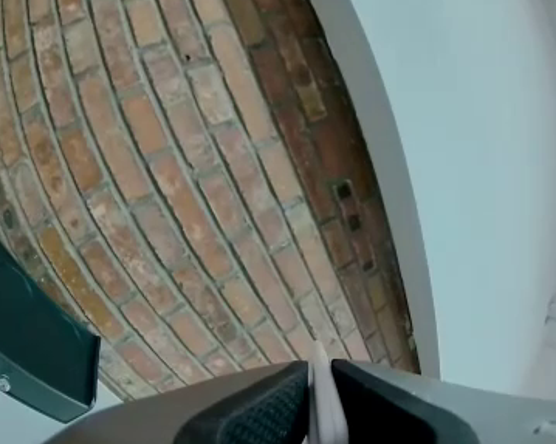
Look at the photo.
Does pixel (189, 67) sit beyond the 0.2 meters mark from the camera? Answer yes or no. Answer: yes
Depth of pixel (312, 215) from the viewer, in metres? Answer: 0.475 meters
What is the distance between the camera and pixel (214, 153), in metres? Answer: 0.406 meters
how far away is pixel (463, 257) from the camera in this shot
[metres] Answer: 0.437 meters
